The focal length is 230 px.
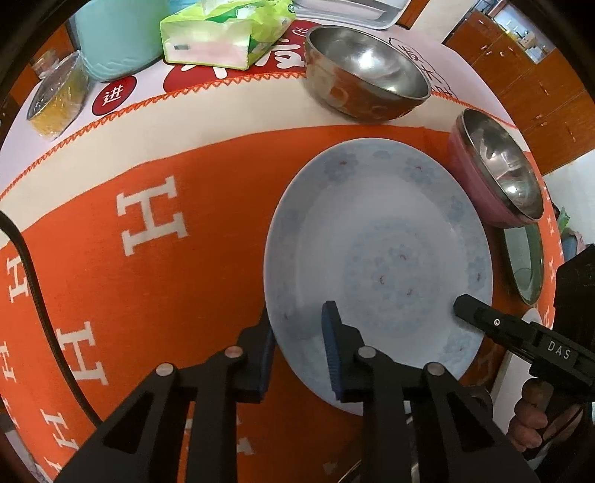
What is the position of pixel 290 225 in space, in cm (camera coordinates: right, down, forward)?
(-0.3, -1.4, 11.8)

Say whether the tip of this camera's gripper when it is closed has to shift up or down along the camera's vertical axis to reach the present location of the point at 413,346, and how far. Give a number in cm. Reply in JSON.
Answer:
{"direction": "down", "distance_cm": 3.1}

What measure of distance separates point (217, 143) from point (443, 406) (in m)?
0.186

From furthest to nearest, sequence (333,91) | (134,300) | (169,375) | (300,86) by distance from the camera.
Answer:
(300,86)
(333,91)
(134,300)
(169,375)

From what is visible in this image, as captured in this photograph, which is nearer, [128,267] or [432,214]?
[128,267]

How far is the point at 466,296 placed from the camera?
13.7cm

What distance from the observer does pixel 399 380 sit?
0.060m

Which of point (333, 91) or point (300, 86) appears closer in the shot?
point (333, 91)

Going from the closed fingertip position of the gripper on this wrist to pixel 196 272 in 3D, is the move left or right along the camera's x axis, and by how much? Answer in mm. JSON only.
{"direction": "left", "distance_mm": 58}

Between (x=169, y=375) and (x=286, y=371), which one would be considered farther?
(x=286, y=371)

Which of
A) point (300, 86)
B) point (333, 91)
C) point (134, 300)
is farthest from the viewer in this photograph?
point (300, 86)

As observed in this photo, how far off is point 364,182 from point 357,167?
0.039 ft

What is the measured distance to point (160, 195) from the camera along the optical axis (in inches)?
5.05

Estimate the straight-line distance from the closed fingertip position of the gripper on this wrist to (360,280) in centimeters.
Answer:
4.4

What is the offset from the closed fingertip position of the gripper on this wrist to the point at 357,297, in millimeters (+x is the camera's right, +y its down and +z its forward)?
(38, -7, 5)

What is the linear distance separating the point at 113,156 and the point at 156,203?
67 mm

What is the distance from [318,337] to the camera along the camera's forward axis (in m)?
0.121

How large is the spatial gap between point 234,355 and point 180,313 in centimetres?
6.3

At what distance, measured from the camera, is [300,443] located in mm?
115

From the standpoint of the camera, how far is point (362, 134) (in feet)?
0.560

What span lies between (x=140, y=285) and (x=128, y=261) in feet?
0.060

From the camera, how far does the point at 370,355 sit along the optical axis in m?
0.074

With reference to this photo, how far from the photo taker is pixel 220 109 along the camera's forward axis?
5.89 inches

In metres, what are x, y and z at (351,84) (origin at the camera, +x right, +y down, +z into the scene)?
(0.037, -0.112, 0.120)

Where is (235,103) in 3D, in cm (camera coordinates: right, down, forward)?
(-4.9, -12.1, 15.3)

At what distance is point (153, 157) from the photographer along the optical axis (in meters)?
0.132

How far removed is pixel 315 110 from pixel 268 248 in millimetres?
136
